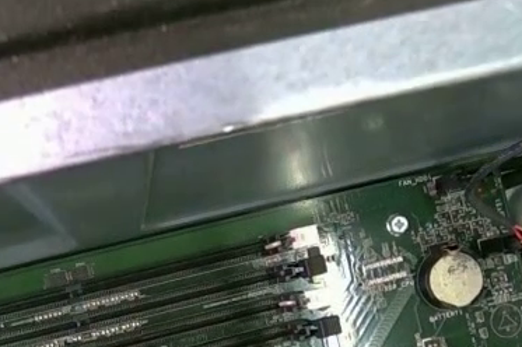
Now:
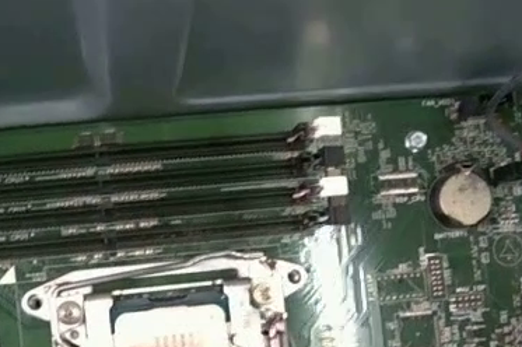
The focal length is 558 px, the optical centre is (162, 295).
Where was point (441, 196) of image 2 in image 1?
[431, 280]
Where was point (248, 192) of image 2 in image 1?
[232, 306]
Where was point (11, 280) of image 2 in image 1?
out of view
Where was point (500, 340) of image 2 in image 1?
out of view
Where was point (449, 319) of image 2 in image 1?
out of view
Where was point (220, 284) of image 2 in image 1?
out of view
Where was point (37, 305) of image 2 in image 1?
out of view
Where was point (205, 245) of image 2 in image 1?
out of view
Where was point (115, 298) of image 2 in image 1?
out of view
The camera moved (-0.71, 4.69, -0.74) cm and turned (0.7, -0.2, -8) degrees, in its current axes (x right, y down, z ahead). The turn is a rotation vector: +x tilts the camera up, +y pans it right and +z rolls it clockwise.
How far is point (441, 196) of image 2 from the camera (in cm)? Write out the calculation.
In image 1: (431, 280)
Lens distortion: small
With the camera's turn undone = (431, 280) rotated by (-0.7, 0.2, 8) degrees = (432, 325)
Disparity in y = 325 - 196 = 129 px
Pixels from centre = 325 - 295 = 30 px
Depth = (focal length * move down - pixels from centre * move ahead) / disparity = (558 * 4.69 - 30 * (-0.74)) / 129 = (2617.02 - (-22.2)) / 129 = 2639.22 / 129 = 20.5 cm
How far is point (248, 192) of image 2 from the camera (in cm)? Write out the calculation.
In image 1: (232, 306)
Lens distortion: small
With the camera's turn undone = (232, 306) rotated by (-0.7, 0.2, 8) degrees = (231, 323)
Disparity in y = 323 - 192 = 131 px
Pixels from centre = 323 - 295 = 28 px
Depth = (focal length * move down - pixels from centre * move ahead) / disparity = (558 * 4.69 - 28 * (-0.74)) / 131 = (2617.02 - (-20.72)) / 131 = 2637.74 / 131 = 20.1 cm
